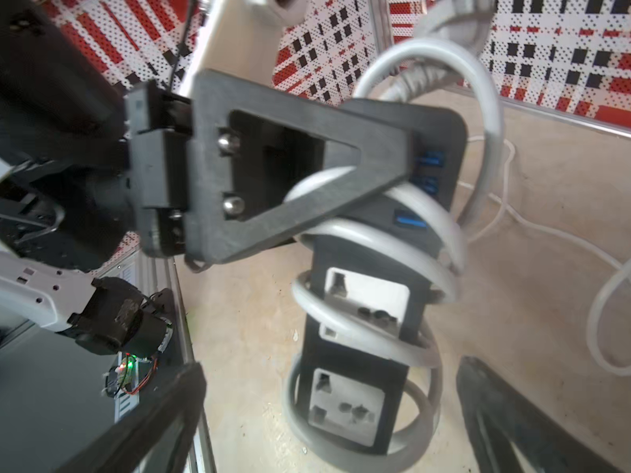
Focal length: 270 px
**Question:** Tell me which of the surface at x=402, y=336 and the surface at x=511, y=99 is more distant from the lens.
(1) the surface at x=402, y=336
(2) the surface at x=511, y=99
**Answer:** 2

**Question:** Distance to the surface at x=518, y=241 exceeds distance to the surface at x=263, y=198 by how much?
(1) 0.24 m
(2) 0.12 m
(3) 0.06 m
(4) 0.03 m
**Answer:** 1

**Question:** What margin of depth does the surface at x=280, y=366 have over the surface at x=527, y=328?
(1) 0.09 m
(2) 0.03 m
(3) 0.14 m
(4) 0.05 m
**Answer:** 1

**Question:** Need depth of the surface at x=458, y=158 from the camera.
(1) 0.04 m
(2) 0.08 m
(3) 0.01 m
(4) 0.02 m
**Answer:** 2

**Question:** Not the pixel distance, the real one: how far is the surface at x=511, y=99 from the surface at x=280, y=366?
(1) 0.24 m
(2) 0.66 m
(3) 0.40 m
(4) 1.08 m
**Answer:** 2

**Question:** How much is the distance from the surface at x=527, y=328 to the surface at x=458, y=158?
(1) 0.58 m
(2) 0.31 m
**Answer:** 2

